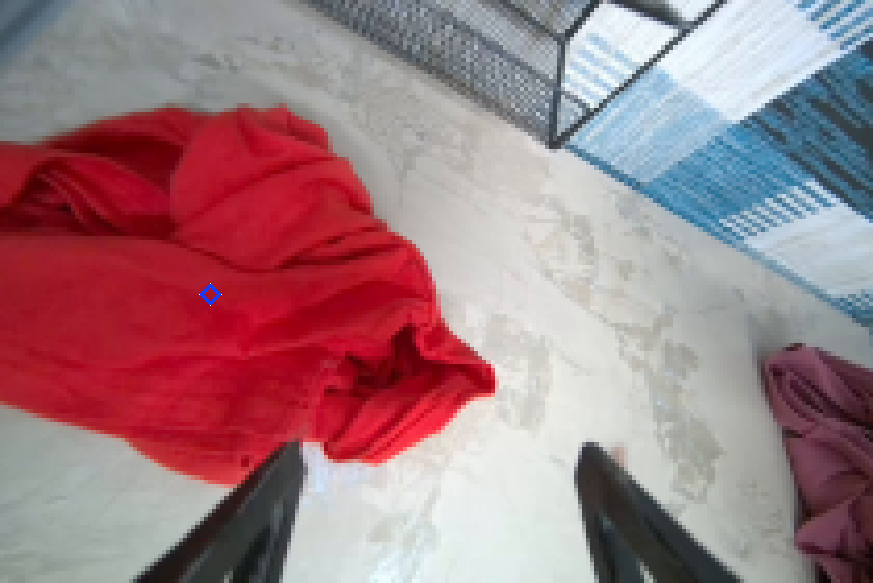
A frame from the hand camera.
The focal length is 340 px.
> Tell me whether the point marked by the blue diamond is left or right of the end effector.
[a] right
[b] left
b
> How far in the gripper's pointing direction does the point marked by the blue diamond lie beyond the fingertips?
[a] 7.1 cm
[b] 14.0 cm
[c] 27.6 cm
a
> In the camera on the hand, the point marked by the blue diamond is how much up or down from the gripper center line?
up: 1.2 cm
